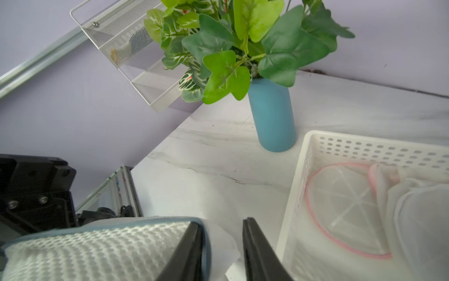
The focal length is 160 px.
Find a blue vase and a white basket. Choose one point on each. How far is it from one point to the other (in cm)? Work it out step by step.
Blue vase: pixel (270, 102), depth ≈ 31.3 cm
White basket: pixel (314, 259), depth ≈ 28.2 cm
Difference across the image ≈ 27.6 cm
Depth difference = 31.3 - 28.2 = 3.1 cm
Distance = sqrt(difference across the image^2 + depth difference^2) = sqrt(27.6^2 + 3.1^2) = 27.8 cm
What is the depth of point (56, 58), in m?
0.424
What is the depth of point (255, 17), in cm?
15.6
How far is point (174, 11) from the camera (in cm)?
20.2
